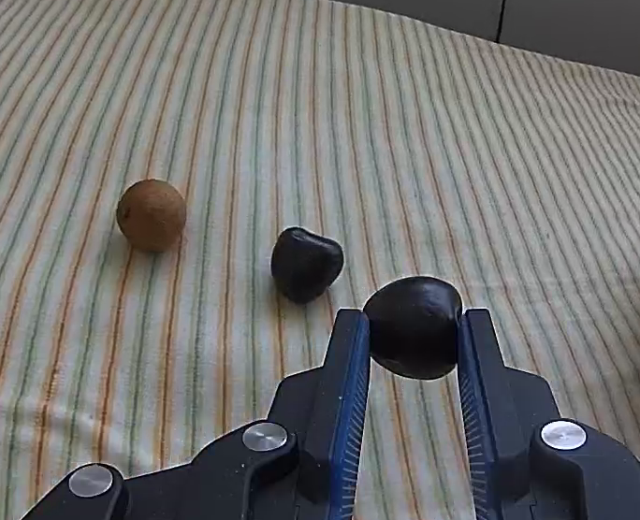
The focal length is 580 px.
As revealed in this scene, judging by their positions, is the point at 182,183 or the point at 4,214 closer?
the point at 4,214

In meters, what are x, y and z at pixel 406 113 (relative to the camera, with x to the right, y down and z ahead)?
(0.044, -0.076, 0.288)

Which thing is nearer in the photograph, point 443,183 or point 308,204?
point 308,204

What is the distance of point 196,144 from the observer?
0.244 meters

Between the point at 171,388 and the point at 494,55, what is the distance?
303 millimetres

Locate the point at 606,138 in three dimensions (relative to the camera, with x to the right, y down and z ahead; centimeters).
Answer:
(17.8, -7.3, 31.9)

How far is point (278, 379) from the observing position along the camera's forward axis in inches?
7.13

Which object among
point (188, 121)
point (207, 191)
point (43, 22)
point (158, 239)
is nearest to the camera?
point (158, 239)

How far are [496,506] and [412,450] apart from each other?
10.2 centimetres

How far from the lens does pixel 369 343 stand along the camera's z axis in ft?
0.399

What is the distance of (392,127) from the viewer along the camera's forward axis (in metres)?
0.279

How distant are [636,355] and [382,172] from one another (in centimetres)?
13.9

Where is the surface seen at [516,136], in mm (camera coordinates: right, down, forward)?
(108, -68, 298)

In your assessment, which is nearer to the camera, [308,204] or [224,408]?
[224,408]

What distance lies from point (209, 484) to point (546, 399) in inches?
2.23

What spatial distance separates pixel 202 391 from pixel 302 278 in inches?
2.04

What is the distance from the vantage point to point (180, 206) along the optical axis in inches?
7.82

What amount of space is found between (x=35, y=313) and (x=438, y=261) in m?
0.155

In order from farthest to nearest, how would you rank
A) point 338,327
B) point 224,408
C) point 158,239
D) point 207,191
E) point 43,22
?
point 43,22
point 207,191
point 158,239
point 224,408
point 338,327

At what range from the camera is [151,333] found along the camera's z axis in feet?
0.599

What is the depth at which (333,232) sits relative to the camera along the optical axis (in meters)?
0.230

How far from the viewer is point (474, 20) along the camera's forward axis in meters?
0.497

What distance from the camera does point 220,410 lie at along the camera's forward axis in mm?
171
